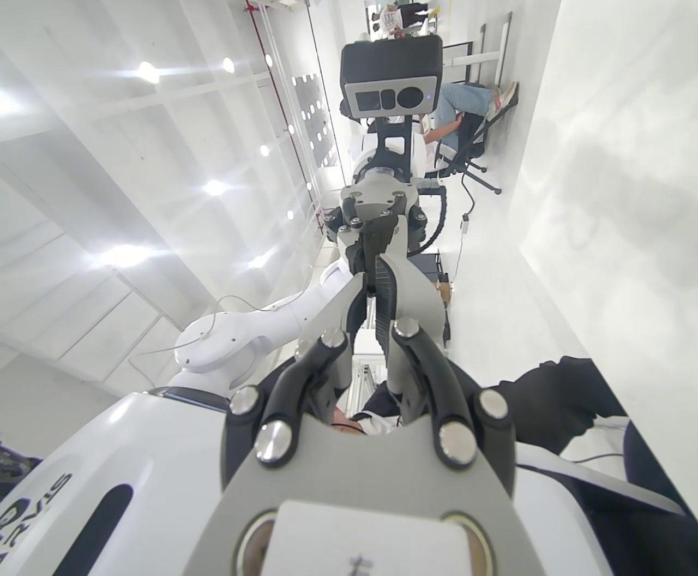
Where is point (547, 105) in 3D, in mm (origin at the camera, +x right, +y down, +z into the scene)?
(240, -221, 328)

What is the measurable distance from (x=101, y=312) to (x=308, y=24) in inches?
266.72

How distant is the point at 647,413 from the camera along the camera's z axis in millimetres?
192

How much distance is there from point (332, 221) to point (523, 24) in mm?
2520

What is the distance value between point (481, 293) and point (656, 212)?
3062 mm

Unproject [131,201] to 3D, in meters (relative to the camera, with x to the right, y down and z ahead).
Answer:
(-3.408, -0.966, 3.465)

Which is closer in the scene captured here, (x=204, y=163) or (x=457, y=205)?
(x=457, y=205)

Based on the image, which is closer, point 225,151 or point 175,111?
point 175,111

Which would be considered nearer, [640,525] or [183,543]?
[183,543]

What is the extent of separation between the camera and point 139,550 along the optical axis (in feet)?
0.71

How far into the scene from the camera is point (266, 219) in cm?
556.3

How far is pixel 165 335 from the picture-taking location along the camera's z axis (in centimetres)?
422.3

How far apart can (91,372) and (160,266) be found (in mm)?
1688

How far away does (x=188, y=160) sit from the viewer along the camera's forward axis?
4.13m

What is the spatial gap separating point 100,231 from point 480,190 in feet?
16.99

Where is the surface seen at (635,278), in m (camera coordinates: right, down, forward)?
(0.221, 0.008, 0.202)

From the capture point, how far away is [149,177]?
11.933 ft

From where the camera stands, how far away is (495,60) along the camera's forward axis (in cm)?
212.5

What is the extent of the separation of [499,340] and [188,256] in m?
4.80

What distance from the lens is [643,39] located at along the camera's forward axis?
0.19 m

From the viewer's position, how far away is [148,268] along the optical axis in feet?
13.12

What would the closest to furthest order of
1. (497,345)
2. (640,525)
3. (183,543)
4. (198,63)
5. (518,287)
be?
1. (183,543)
2. (640,525)
3. (518,287)
4. (497,345)
5. (198,63)

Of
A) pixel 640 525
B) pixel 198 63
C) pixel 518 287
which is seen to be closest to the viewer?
pixel 640 525
